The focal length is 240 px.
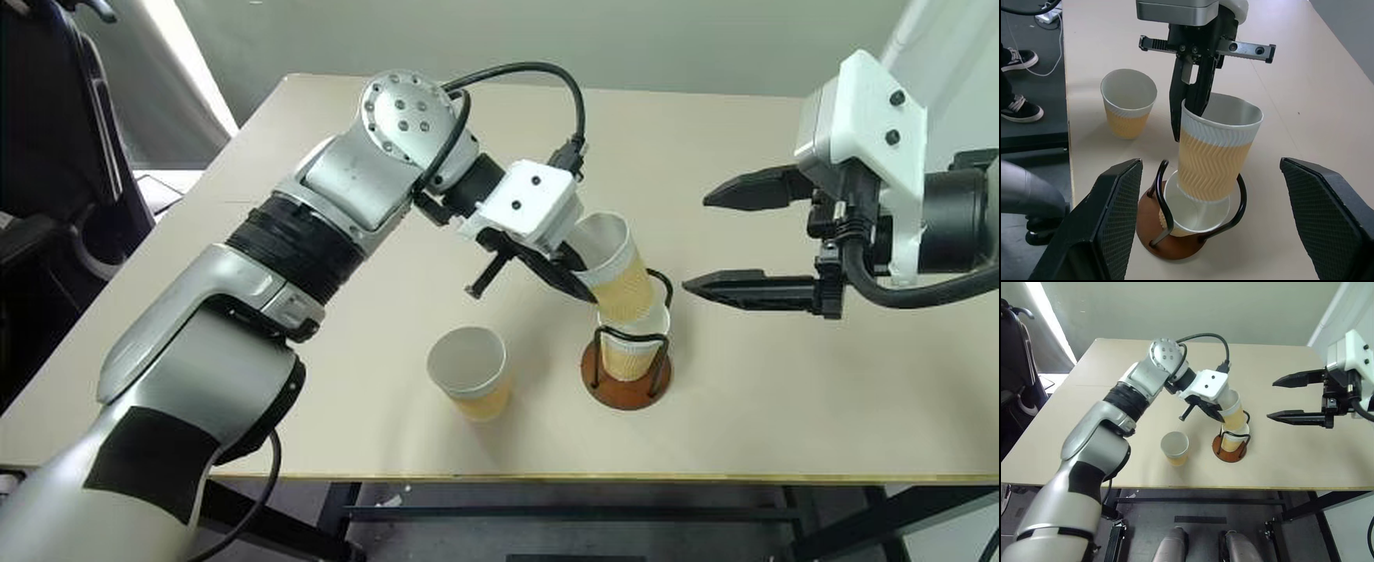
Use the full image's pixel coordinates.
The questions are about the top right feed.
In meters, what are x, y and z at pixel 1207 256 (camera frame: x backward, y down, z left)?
(-0.312, 0.153, -0.027)

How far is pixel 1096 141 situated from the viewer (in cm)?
35.0

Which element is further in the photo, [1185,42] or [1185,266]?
[1185,266]

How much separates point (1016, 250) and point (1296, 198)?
3.475 feet

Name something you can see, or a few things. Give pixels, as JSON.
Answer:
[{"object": "wire cup holder", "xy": [1178, 241]}, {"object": "seated cup", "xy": [1196, 215]}]

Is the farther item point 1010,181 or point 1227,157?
point 1010,181

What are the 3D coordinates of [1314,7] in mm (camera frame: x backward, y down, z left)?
(-817, -457, -438)

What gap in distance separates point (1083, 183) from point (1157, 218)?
110 mm

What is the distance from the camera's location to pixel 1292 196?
0.096 metres

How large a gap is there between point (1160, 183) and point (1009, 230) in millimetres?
940

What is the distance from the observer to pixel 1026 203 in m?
0.481

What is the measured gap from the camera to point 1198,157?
20.1cm

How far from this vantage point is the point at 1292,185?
95 mm

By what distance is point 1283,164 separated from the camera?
4.18 inches

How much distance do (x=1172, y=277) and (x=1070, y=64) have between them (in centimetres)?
36.8

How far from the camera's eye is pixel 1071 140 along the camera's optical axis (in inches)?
13.32

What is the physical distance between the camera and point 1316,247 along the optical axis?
0.253 ft

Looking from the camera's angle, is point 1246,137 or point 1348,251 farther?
point 1246,137
